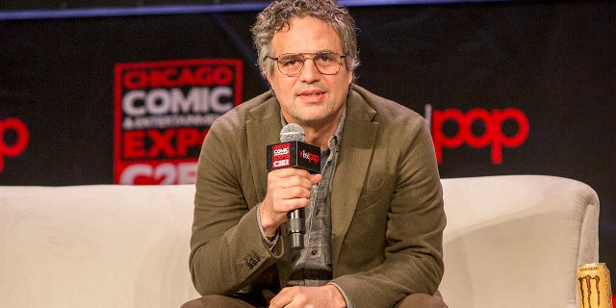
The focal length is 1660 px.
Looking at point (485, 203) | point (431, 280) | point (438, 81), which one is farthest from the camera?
point (438, 81)

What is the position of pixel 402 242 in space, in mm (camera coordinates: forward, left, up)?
(4777, -272, -253)

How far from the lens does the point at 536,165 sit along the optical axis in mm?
7191

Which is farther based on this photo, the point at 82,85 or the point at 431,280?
the point at 82,85

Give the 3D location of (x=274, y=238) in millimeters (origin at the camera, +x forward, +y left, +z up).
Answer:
(4453, 89, -225)

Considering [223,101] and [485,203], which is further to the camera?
[223,101]

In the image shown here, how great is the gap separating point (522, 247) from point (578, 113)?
6.17 ft

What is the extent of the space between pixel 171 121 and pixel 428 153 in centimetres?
296

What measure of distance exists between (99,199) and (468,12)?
2193 mm

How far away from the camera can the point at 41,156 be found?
7.81m

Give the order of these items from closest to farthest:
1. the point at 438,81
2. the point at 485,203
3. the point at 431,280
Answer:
the point at 431,280 < the point at 485,203 < the point at 438,81

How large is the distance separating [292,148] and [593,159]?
11.4ft

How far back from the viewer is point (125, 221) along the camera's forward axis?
19.1ft

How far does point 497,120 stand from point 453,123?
192 mm

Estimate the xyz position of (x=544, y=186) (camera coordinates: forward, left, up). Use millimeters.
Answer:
(5578, -792, -108)

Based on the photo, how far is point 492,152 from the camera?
7.26 metres

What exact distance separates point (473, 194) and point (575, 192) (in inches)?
15.0

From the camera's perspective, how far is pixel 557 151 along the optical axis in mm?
7160

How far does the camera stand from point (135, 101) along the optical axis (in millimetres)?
7758

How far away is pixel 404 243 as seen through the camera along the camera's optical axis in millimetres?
4762

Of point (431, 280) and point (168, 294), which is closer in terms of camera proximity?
point (431, 280)

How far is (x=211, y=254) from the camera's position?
4617 mm

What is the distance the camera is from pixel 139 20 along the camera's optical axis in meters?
7.82
